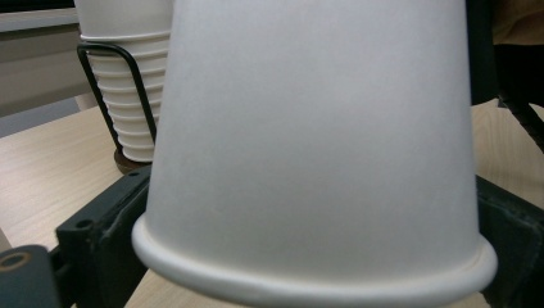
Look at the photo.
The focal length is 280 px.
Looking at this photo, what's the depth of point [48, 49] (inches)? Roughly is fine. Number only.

55

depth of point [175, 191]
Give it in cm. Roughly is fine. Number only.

6

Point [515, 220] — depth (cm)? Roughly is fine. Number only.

6

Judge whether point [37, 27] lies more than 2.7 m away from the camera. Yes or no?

no

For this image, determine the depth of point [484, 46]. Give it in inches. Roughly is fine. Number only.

5

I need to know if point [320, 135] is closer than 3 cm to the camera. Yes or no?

no

